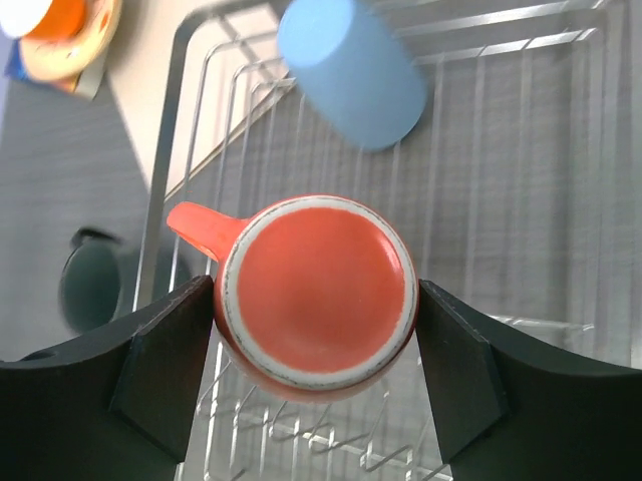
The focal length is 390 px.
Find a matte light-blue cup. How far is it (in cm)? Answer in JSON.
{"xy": [351, 70], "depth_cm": 22.5}
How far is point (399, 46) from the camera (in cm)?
24.4
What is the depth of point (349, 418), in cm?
31.9
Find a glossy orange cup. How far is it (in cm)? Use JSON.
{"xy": [316, 291], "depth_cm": 11.5}
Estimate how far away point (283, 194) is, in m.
0.38
